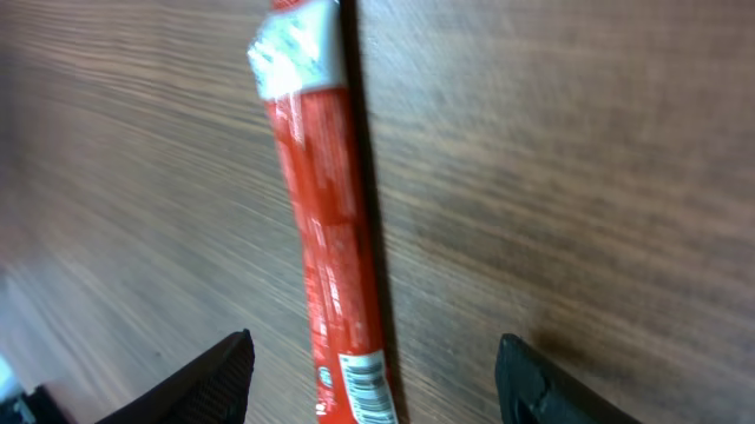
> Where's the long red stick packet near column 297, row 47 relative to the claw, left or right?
left
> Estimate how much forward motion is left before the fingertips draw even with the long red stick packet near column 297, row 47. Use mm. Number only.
47
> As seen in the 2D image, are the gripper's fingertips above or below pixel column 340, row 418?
above
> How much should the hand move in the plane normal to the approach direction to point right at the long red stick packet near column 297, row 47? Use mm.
22 to the left, 68 up
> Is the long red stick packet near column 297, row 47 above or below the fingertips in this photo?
above
